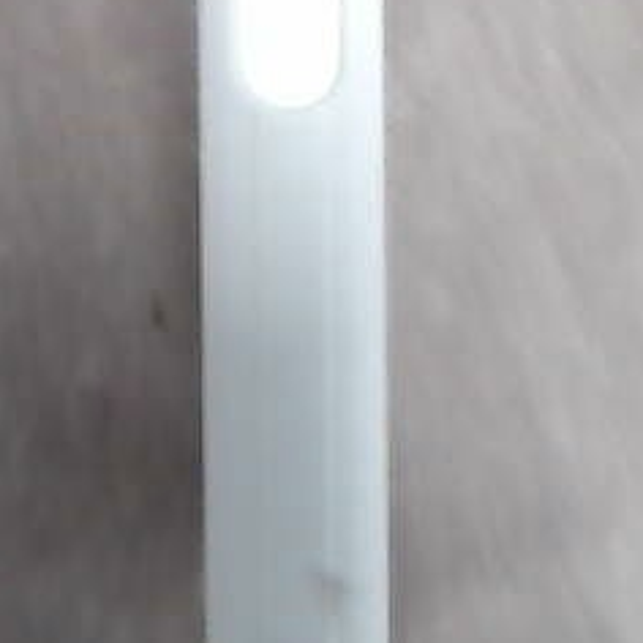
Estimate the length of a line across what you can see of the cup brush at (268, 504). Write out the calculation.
Actual size ≈ 1.7 cm
Edge pixels: (205, 505), (387, 504)
Size in pixels = sqrt((387 - 205)^2 + (505 - 504)^2) = 182 px
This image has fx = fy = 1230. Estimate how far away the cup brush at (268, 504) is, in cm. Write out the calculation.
Distance = focal length * actual size / size in pixels = 1230 * 1.7 / 182 = 11.5 cm
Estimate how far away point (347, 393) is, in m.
0.114
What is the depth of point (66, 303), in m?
0.277
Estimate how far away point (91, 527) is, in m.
0.262
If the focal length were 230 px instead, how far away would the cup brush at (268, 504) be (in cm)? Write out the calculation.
Distance = focal length * actual size / size in pixels = 230 * 1.7 / 182 = 2.1 cm
